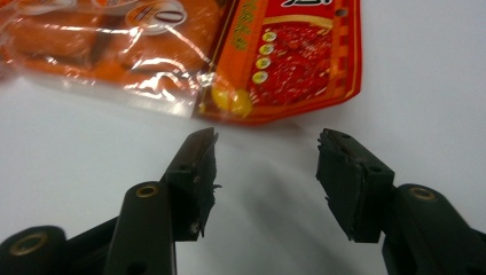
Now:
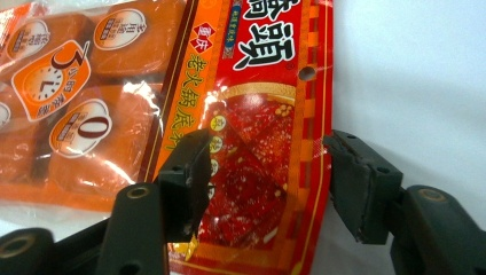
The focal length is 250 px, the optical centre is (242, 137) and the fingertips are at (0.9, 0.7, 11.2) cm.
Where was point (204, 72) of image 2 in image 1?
[259, 3]
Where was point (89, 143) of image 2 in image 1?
[166, 26]
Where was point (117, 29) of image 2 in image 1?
out of view
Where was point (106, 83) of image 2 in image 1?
out of view
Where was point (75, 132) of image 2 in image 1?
[151, 17]
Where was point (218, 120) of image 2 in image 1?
[269, 35]
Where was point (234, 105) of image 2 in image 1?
[283, 27]
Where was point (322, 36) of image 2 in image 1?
out of view
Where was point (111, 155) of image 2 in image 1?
[186, 36]
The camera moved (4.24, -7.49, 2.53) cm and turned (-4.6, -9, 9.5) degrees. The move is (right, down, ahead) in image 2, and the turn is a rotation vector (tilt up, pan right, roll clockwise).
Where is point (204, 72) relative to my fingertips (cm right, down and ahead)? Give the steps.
Match in image 1: (259, 3)
Lens distortion: small
Without the rotation = (259, 3) rotated by (4.6, 9, -9.5) degrees = (275, -31)
Parallax in y = -31 - 72 = -103 px
Pixels from centre = -31 - 137 = -168 px
Depth = (focal length × move down - pixels from centre × move ahead) / parallax = (250 × (-7.49) - (-168) × 2.53) / (-103) = (-1872.5 - (-425.04)) / (-103) = -1447.46 / (-103) = 14.1 cm
Right of the camera = (x - centre x) × depth / focal length = (204 - 242) × 14.1 / 250 = -2.1 cm
Down from the camera = (y - centre y) × depth / focal length = (72 - 137) × 14.1 / 250 = -3.7 cm
Offset = (right, down, depth) - fingertips = (-2.1, -3.7, 14.1) - (0.9, 0.7, 11.2) = (-3.0, -4.4, 2.9) cm
Is that point where the fingertips would close? no
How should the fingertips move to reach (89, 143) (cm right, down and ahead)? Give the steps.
Match in image 1: (166, 26)
Lens distortion: small
Without the rotation = (166, 26) rotated by (4.6, 9, -9.5) degrees = (187, 17)
Parallax in y = 17 - 143 = -126 px
Pixels from centre = 17 - 137 = -120 px
Depth = (focal length × move down - pixels from centre × move ahead) / parallax = (250 × (-7.49) - (-120) × 2.53) / (-126) = (-1872.5 - (-303.6)) / (-126) = -1568.9 / (-126) = 12.5 cm
Right of the camera = (x - centre x) × depth / focal length = (89 - 242) × 12.5 / 250 = -7.7 cm
Down from the camera = (y - centre y) × depth / focal length = (143 - 137) × 12.5 / 250 = 0.3 cm
Offset = (right, down, depth) - fingertips = (-7.7, 0.3, 12.5) - (0.9, 0.7, 11.2) = (-8.6, -0.4, 1.3) cm
Is that point where the fingertips would close? no
